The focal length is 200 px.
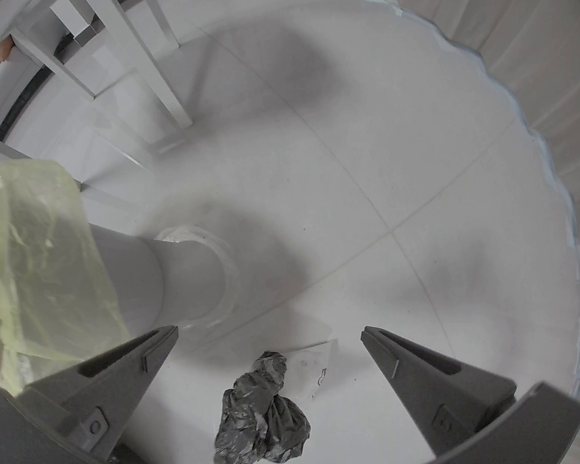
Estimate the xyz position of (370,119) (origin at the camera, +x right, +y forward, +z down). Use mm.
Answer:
(157, 336, -211)

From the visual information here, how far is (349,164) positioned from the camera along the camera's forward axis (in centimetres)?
31.9

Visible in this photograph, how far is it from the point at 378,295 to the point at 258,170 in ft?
0.900

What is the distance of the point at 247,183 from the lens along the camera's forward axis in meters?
0.313

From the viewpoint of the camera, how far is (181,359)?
10.25 inches

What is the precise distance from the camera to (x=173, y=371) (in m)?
0.255

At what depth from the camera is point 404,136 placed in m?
0.330

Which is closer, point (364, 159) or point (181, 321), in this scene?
point (181, 321)

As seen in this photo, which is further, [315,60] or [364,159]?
[315,60]

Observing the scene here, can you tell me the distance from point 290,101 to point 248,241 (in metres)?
0.281

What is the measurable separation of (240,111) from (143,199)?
0.830 ft

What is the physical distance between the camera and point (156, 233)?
0.299 meters

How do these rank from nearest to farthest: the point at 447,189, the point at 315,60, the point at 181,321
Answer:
the point at 181,321 < the point at 447,189 < the point at 315,60

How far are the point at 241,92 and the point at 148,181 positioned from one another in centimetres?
26.3

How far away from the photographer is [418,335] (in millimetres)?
269

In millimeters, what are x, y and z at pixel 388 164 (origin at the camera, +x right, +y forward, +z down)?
(172, 319, -115)

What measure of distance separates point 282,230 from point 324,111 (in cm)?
24.0

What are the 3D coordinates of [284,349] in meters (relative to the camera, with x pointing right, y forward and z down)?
(-0.005, 0.267, 0.174)

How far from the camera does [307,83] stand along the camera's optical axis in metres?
0.353

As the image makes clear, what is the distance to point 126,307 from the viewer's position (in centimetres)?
18.0

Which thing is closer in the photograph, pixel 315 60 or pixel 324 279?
pixel 324 279

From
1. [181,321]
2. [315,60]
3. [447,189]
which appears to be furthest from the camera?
[315,60]

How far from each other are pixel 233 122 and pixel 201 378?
1.501ft
